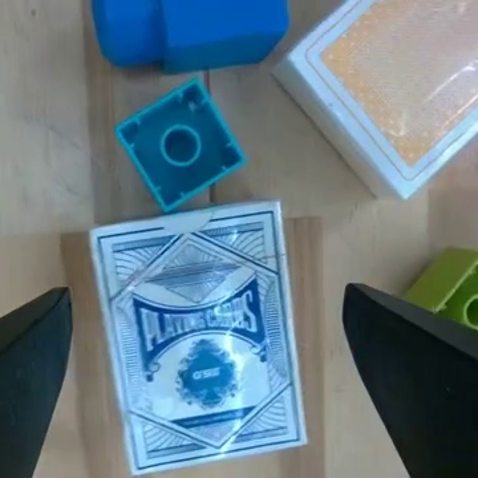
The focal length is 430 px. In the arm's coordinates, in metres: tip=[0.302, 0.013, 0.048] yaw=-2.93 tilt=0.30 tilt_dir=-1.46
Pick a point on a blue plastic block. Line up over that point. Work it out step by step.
Blue plastic block: at (186, 29)
Spot straight below the gripper: (204, 283)
Error right in the picture ≈ -0.007 m
Error up in the picture ≈ 0.077 m
Picture right, in the arm's axes = (cos(yaw), sin(yaw)) = (cos(-2.93), sin(-2.93)) = (-0.978, -0.210)
Picture up, in the arm's axes = (-sin(yaw), cos(yaw)) = (0.210, -0.978)
Move = error right · picture right + error up · picture up = -0.007 · (-0.978, -0.210) + 0.077 · (0.210, -0.978) = (0.023, -0.074) m
Target = tip + move = (0.302, 0.013) + (0.023, -0.074) = (0.325, -0.061) m
Length of the move = √(0.023² + (-0.074)²) = 0.077 m
Lined up before moving (within 0.02 m)? 0.077 ≥ 0.02, so no
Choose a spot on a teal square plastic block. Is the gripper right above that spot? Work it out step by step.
Teal square plastic block: at (179, 144)
Spot straight below the gripper: (204, 283)
Error right in the picture ≈ -0.009 m
Error up in the picture ≈ 0.046 m
Picture right, in the arm's axes = (cos(yaw), sin(yaw)) = (cos(-2.93), sin(-2.93)) = (-0.978, -0.210)
Picture up, in the arm's axes = (-sin(yaw), cos(yaw)) = (0.210, -0.978)
Move = error right · picture right + error up · picture up = -0.009 · (-0.978, -0.210) + 0.046 · (0.210, -0.978) = (0.018, -0.043) m
Target = tip + move = (0.302, 0.013) + (0.018, -0.043) = (0.320, -0.030) m
Length of the move = √(0.018² + (-0.043)²) = 0.047 m
Lined up (within 0.02 m)? 0.047 ≥ 0.02, so no
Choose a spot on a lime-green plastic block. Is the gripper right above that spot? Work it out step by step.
Lime-green plastic block: at (469, 303)
Spot straight below the gripper: (204, 283)
Error right in the picture ≈ 0.096 m
Error up in the picture ≈ -0.009 m
Picture right, in the arm's axes = (cos(yaw), sin(yaw)) = (cos(-2.93), sin(-2.93)) = (-0.978, -0.210)
Picture up, in the arm's axes = (-sin(yaw), cos(yaw)) = (0.210, -0.978)
Move = error right · picture right + error up · picture up = 0.096 · (-0.978, -0.210) + (-0.009) · (0.210, -0.978) = (-0.096, -0.011) m
Target = tip + move = (0.302, 0.013) + (-0.096, -0.011) = (0.206, 0.002) m
Length of the move = √((-0.096)² + (-0.011)²) = 0.097 m
Lined up (within 0.02 m)? 0.097 ≥ 0.02, so no
